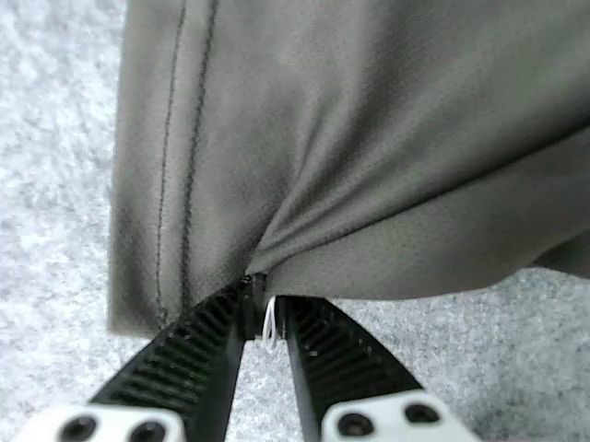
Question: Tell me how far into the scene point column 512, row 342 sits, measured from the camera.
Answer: 4.9 in

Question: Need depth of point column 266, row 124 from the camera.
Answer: 4.0 in

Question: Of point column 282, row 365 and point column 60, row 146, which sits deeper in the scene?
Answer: point column 282, row 365

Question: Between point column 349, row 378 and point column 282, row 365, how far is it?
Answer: 1.9 in

